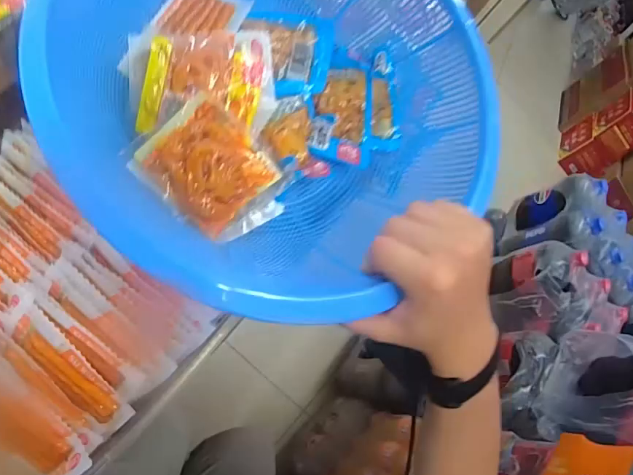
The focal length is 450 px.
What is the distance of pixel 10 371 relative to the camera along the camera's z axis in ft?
0.853

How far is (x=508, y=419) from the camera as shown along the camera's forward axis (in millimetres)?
671

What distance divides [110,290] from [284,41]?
0.254 metres

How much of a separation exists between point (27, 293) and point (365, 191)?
29.0 centimetres

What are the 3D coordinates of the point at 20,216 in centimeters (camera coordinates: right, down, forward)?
(-22.1, -1.6, 28.5)

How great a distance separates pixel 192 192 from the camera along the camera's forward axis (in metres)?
0.316

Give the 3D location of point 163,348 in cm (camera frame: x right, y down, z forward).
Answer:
(-10.7, 8.1, 30.4)

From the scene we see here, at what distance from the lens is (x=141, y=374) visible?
29.4cm

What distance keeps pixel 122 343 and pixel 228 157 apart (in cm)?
15.8

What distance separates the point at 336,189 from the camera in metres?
0.380

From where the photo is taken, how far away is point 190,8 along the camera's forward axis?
0.343 metres

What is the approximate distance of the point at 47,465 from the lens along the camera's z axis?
27.0 centimetres

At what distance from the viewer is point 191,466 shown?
0.655 metres

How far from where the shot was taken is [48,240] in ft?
0.940

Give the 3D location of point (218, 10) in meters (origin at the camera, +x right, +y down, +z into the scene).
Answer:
(-0.072, -0.197, 0.349)
